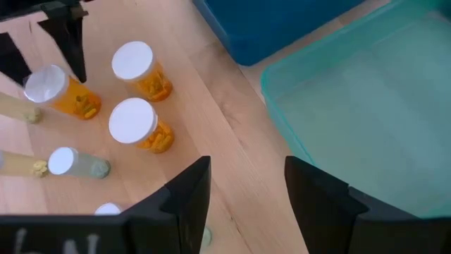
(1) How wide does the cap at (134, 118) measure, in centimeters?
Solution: 4.3 centimeters
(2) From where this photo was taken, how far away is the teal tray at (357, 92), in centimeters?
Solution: 25.1 centimeters
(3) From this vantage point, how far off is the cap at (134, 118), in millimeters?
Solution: 203 millimeters
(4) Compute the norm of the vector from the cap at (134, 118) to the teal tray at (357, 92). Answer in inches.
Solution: 9.3 inches
